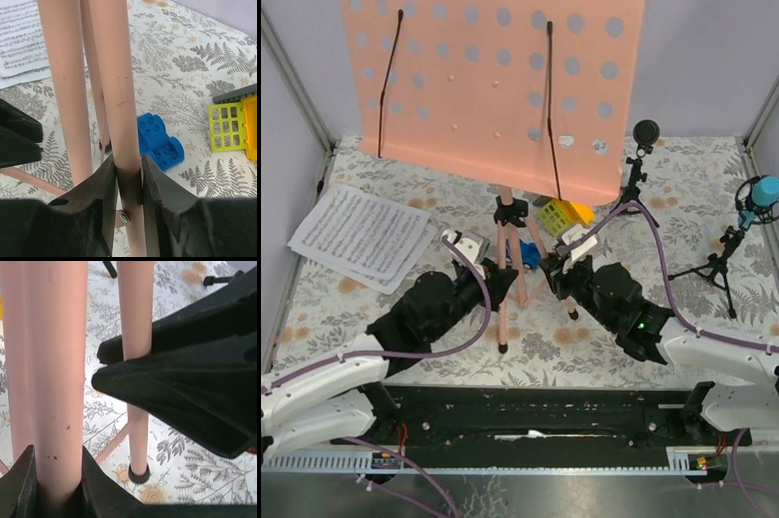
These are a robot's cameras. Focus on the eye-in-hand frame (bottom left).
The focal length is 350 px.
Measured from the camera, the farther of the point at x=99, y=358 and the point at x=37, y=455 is the point at x=99, y=358.
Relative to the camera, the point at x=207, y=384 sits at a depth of 164 millimeters.
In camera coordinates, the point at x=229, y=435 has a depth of 181 millimeters.
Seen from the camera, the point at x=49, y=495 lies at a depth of 95 millimeters.
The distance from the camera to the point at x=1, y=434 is 336 millimeters.
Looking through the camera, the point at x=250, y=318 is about 164 millimeters away.
